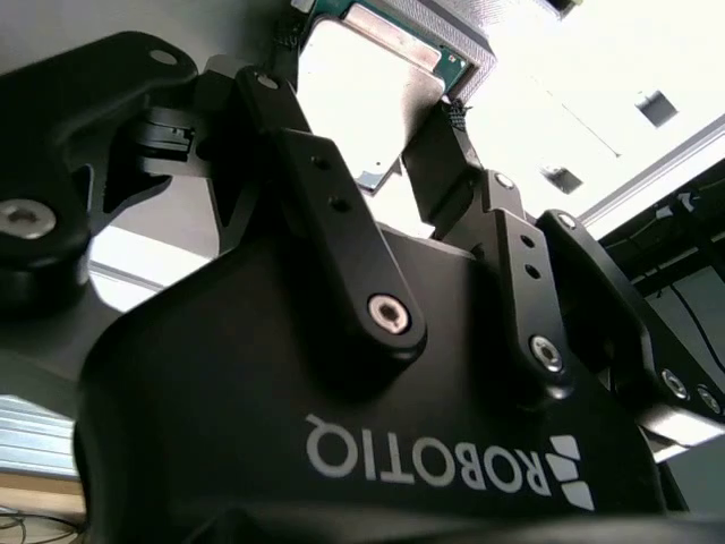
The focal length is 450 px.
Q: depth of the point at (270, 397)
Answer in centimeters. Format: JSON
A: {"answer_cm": 6.2}
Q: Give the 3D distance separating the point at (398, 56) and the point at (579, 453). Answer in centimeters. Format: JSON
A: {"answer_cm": 11.9}
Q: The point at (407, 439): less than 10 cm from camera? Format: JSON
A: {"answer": true}
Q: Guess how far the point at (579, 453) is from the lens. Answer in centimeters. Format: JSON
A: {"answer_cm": 7.8}
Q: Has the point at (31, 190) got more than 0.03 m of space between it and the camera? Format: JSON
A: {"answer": true}
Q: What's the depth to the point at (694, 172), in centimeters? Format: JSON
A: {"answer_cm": 17.2}
